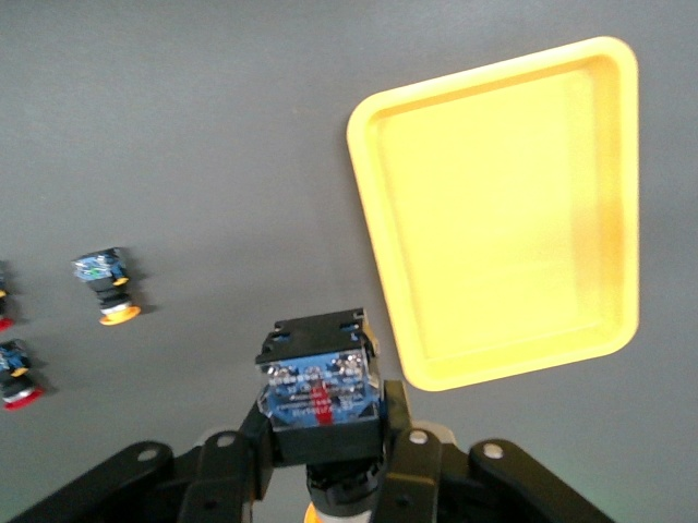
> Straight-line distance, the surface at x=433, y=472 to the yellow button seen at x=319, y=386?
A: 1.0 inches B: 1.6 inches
B
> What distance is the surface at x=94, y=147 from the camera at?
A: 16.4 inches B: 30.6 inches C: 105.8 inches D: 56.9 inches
A
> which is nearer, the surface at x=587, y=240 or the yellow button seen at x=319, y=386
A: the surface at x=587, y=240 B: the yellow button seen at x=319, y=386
B
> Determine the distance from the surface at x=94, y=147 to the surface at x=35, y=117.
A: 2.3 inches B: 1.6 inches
A
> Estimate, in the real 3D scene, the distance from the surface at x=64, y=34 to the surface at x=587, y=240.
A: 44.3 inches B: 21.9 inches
B
